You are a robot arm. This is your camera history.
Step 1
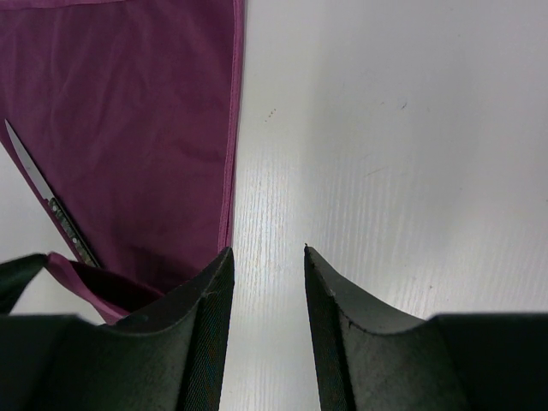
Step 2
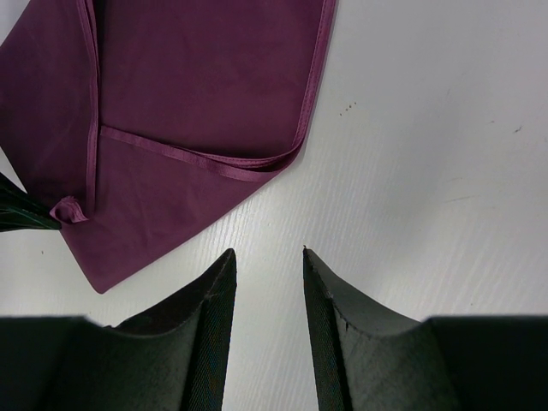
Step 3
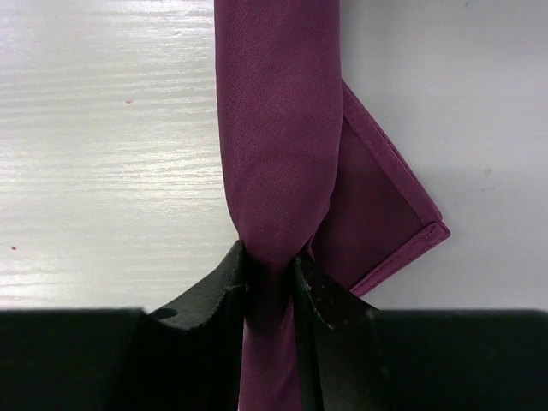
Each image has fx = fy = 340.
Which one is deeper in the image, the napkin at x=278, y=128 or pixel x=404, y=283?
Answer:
pixel x=404, y=283
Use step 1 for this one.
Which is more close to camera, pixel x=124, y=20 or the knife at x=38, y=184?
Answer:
pixel x=124, y=20
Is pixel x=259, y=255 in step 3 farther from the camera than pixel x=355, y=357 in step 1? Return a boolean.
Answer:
true
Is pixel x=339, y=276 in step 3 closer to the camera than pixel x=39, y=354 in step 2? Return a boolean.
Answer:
false
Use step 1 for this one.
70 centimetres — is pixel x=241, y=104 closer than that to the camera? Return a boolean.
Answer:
true
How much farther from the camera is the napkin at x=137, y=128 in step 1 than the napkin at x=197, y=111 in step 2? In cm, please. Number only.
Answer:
7.0
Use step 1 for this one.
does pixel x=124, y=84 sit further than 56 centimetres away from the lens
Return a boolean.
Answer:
false
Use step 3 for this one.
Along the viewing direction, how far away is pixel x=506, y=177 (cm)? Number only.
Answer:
14.1
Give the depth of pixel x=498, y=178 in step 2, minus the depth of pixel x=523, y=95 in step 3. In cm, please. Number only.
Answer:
8.3
